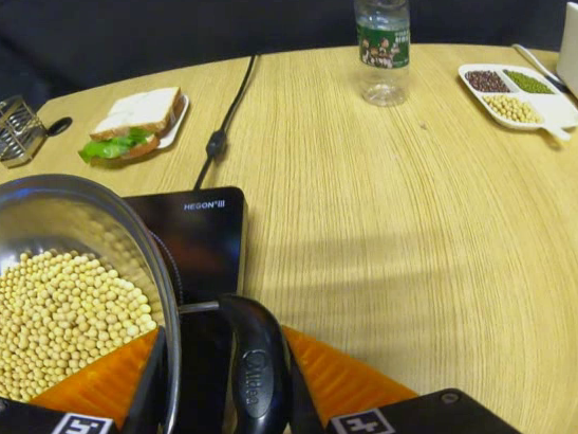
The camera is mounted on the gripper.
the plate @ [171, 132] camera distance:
382 mm
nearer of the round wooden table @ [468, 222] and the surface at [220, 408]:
the surface at [220, 408]
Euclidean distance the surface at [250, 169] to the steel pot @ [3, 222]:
242 mm
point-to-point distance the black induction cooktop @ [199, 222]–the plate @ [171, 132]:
200 mm
